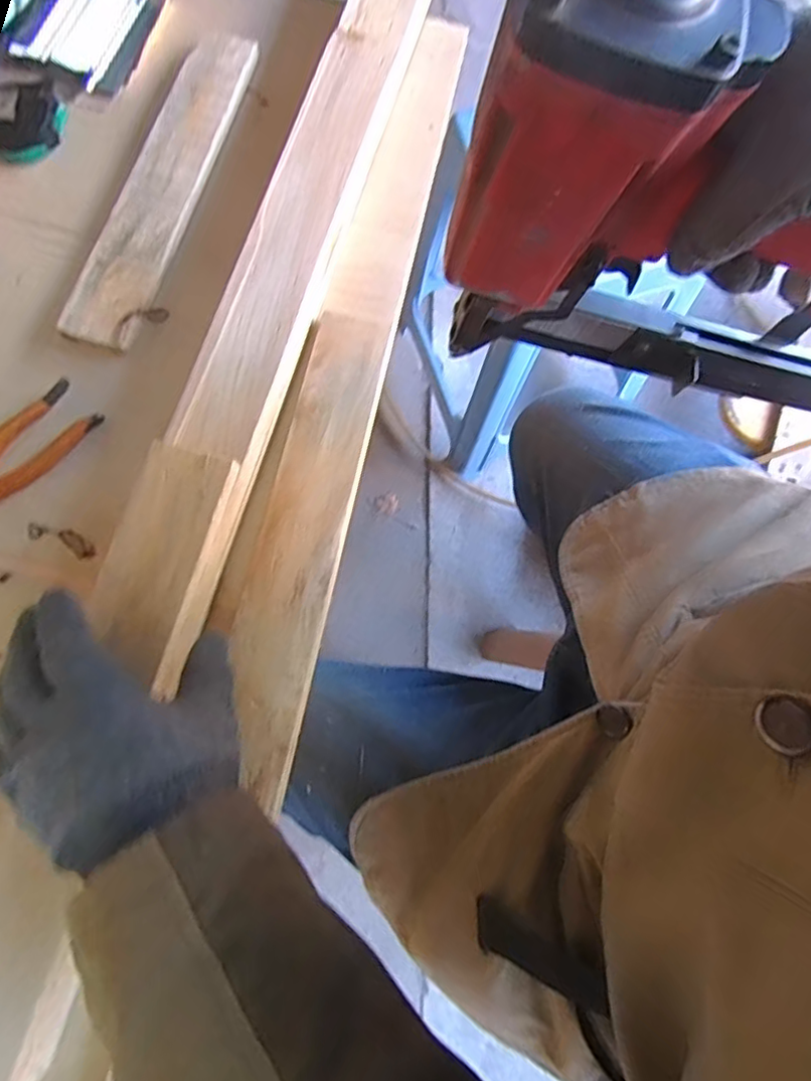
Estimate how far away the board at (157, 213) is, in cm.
52.8
